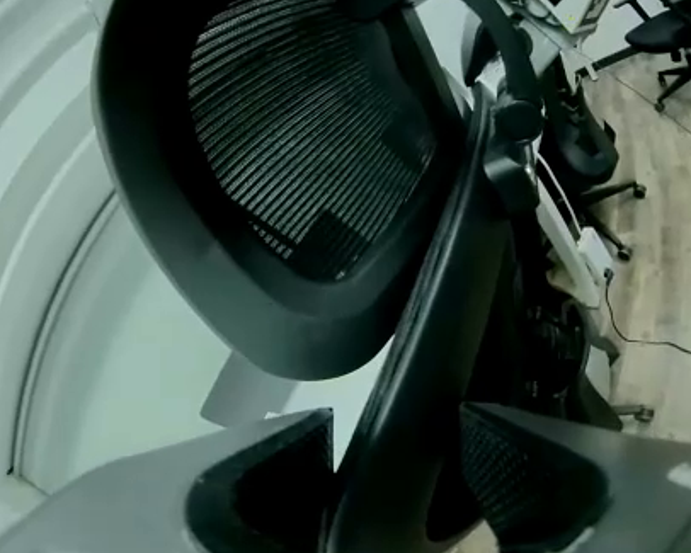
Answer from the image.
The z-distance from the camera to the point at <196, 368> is 93.4 centimetres.
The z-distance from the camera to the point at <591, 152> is 59.0 centimetres.
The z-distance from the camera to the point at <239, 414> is 74.1 centimetres.
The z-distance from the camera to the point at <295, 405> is 77.8 centimetres.
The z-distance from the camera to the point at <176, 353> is 92.5 centimetres.
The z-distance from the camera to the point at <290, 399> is 80.4 centimetres.
